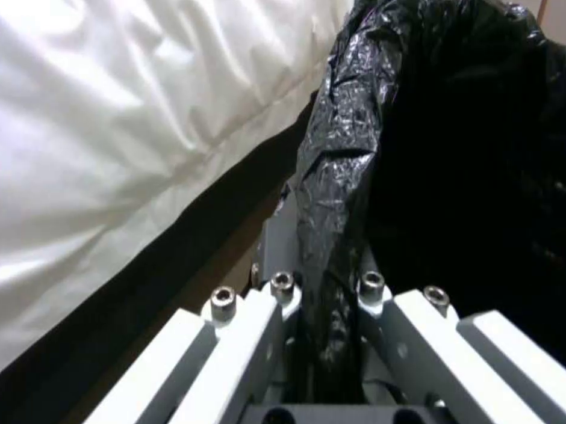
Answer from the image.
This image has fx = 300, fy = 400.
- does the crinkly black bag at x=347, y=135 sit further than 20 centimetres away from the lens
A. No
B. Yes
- A. No
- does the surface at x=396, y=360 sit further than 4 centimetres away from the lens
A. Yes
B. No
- A. Yes
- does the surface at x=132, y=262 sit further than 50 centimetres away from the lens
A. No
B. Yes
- A. No
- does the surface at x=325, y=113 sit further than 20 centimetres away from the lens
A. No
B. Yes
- A. No
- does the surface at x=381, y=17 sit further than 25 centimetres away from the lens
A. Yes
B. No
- B. No
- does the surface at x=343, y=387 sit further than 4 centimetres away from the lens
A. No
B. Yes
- B. Yes
